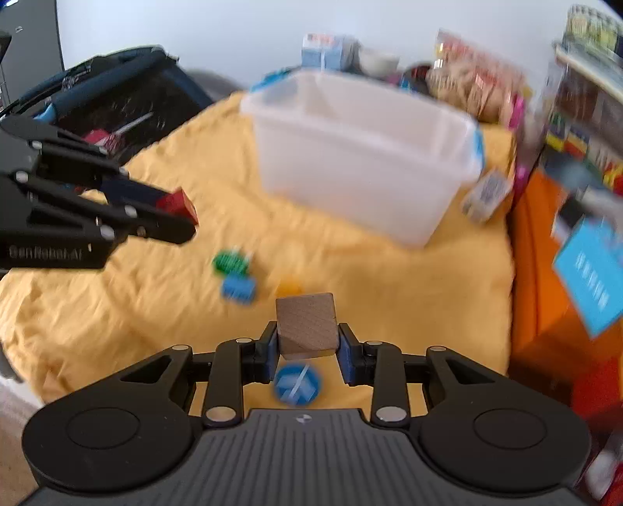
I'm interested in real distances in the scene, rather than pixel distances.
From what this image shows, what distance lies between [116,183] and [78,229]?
68 millimetres

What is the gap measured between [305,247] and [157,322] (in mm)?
178

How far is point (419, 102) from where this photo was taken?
1.113 feet

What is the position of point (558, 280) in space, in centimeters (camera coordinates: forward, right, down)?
(22.4, 26.2, 1.8)

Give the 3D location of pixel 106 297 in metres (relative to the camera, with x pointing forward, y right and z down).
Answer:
(0.257, -0.223, 0.036)

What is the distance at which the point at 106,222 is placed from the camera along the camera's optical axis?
106 millimetres

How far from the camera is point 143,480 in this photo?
3.3cm

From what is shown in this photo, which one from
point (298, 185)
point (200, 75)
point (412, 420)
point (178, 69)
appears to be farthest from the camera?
point (200, 75)

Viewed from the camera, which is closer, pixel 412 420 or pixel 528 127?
pixel 412 420

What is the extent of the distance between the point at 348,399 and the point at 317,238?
18.5cm

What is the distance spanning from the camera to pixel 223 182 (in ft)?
1.275

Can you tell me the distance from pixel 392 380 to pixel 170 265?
289 millimetres

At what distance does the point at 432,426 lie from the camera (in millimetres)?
49

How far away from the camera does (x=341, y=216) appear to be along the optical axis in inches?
14.28

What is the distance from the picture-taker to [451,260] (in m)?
0.329

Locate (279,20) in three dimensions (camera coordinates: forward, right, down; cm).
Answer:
(64.2, -9.6, -73.3)

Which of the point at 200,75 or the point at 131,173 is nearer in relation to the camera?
the point at 131,173

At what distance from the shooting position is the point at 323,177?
0.326 metres

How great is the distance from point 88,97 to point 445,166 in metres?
0.639

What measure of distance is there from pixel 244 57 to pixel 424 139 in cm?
76.9

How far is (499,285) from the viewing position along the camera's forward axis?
294 mm

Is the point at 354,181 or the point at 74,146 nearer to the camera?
the point at 74,146

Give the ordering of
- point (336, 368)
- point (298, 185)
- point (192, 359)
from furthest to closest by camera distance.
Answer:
point (298, 185)
point (336, 368)
point (192, 359)
